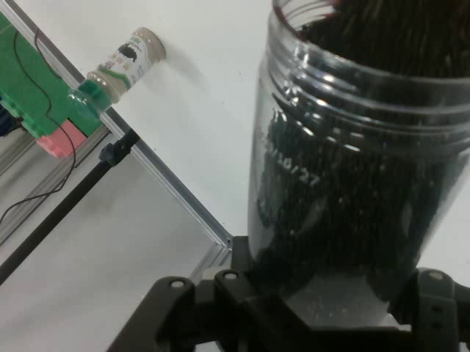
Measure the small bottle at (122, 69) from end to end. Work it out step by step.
True size: about 10.7 cm
Opposite edges: (78, 109), (157, 38)
Size in the image = sqrt((157 - 78)^2 + (109 - 38)^2) = 106 px
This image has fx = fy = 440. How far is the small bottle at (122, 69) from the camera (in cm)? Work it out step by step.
Depth = focal length * true size / size in the image = 440 * 10.7 / 106 = 44.4 cm
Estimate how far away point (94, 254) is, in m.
1.544
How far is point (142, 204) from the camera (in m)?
1.655
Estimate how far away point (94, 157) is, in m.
2.575
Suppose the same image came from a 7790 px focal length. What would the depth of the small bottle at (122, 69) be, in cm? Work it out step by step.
Depth = focal length * true size / size in the image = 7790 * 10.7 / 106 = 786.3 cm
